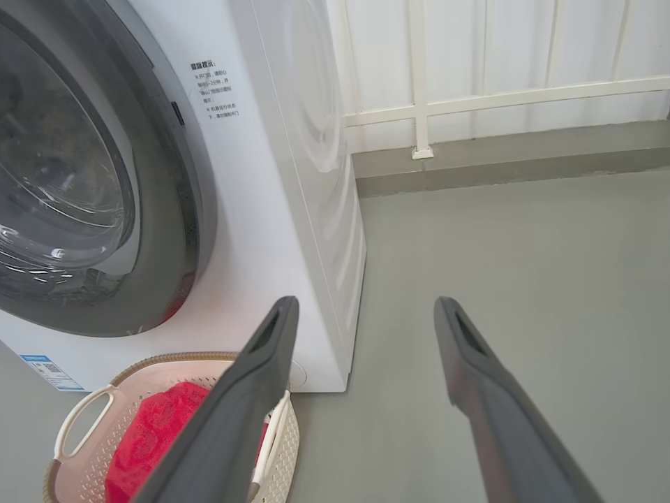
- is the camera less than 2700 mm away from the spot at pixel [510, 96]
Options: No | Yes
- Yes
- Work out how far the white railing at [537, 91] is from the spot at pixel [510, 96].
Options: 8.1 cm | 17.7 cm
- 8.1 cm
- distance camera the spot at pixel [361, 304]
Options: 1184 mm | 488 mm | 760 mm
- 760 mm
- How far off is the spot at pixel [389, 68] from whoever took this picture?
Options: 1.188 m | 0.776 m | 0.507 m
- 1.188 m
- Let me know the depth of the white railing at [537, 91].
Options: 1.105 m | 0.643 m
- 1.105 m
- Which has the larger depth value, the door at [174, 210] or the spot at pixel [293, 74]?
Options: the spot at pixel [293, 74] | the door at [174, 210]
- the spot at pixel [293, 74]
